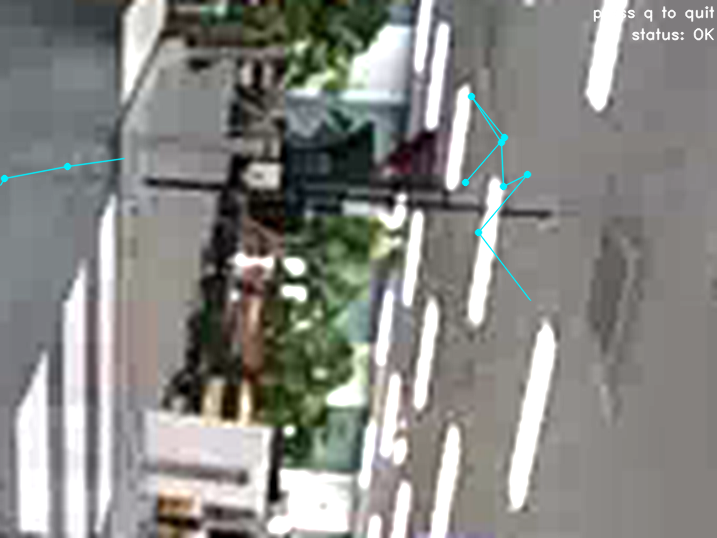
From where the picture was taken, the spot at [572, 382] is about 22.0 feet away.
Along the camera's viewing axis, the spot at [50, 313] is 16.6 feet out.
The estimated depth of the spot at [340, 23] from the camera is 30.6 feet.
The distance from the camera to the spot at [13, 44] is 13.5 feet.
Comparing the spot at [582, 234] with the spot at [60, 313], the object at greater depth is the spot at [582, 234].
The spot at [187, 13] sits 28.6 feet from the camera.
